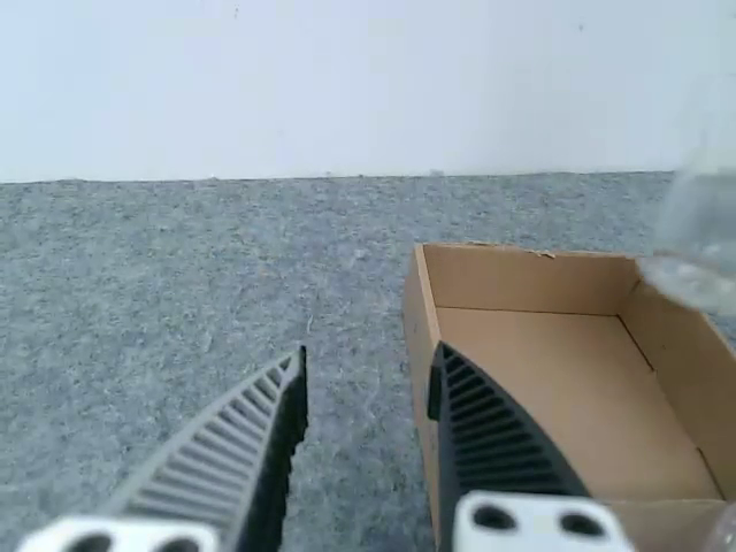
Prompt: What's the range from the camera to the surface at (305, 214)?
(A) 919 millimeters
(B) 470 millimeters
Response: B

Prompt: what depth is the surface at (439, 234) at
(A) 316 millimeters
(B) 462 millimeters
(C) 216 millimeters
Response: B

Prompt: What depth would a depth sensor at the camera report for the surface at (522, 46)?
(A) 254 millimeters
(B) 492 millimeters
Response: B

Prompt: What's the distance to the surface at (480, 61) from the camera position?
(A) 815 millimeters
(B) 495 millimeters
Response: B

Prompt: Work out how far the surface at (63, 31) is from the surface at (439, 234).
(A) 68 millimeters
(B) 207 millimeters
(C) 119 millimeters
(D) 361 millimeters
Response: D

